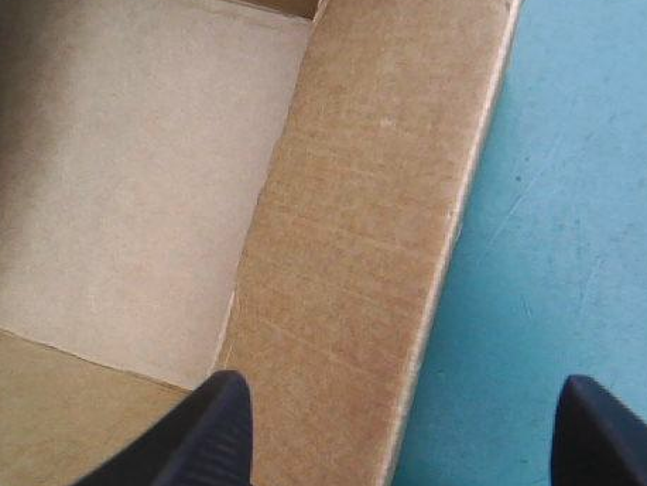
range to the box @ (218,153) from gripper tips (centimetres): 22.7
